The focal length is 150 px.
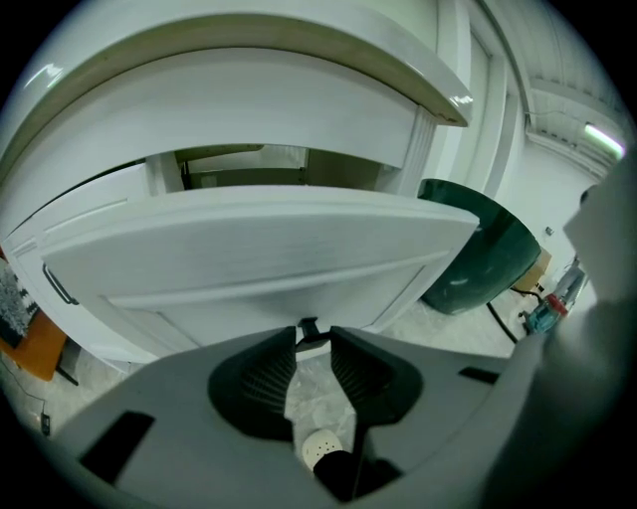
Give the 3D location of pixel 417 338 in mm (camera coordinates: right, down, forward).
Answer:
(474, 407, 590)

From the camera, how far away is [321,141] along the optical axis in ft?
0.411

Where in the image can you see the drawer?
[260, 249]

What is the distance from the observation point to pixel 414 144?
148 millimetres

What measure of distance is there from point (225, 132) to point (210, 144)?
0.017 meters

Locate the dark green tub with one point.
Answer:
(479,253)

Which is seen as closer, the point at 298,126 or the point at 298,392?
the point at 298,126

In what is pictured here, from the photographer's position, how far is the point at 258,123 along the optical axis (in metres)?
0.099

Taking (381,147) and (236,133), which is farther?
(381,147)

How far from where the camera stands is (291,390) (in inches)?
15.64

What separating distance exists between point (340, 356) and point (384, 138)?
0.216 metres

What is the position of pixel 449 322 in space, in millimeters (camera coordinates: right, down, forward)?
(754, 397, 660)

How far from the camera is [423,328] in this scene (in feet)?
2.070

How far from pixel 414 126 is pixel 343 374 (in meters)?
0.268

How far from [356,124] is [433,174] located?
104.6 centimetres

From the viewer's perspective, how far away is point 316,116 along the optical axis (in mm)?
108

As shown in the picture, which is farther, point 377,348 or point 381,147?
point 381,147

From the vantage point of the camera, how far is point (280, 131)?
0.359 feet

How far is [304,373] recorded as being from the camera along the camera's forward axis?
441 mm
